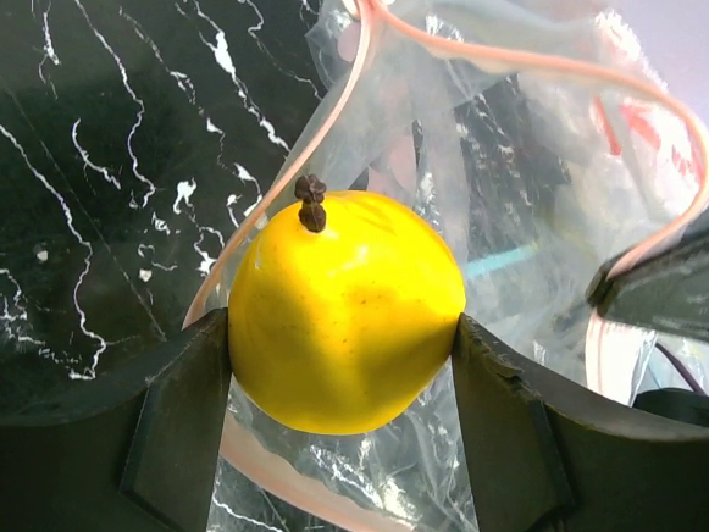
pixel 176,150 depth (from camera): 28.0 cm
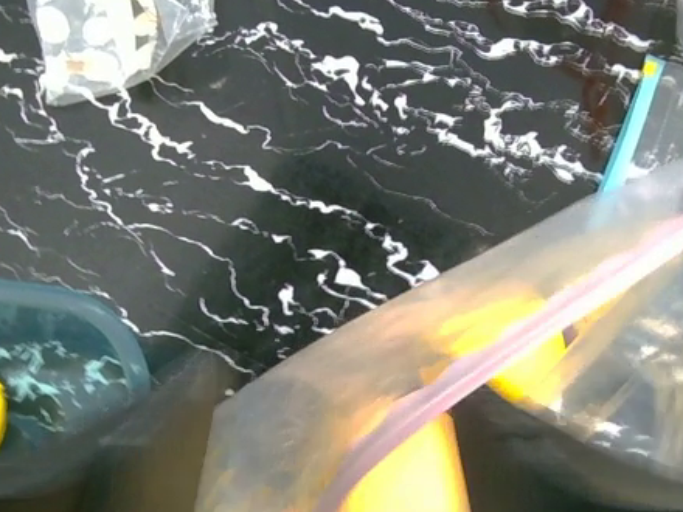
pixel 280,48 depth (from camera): 53.4 cm
